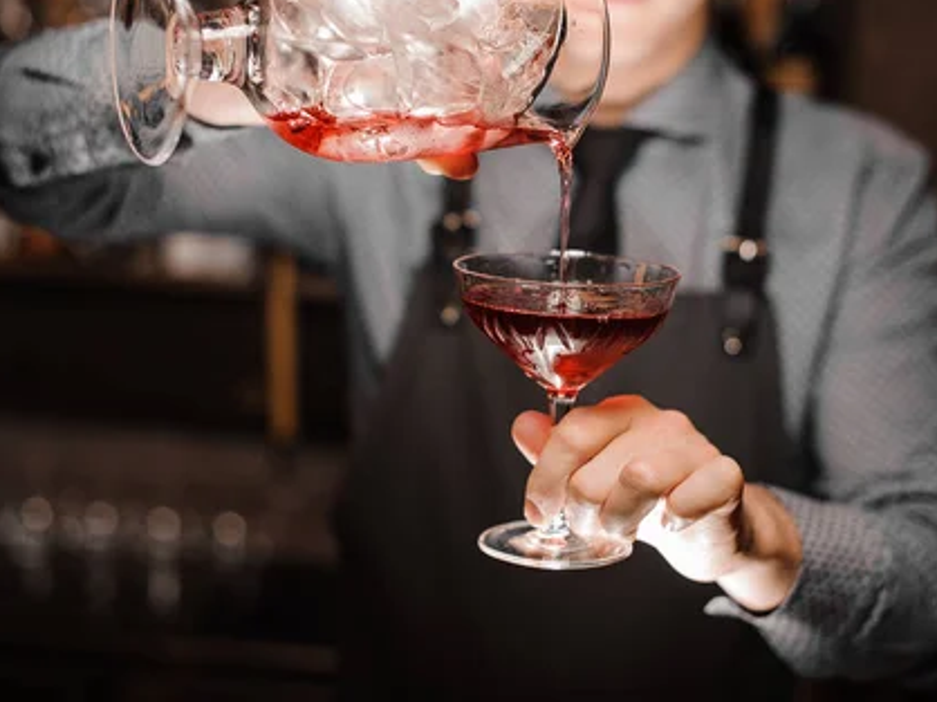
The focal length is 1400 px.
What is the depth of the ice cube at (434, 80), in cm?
96.6
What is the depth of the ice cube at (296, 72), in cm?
97.7
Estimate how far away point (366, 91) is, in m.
0.964
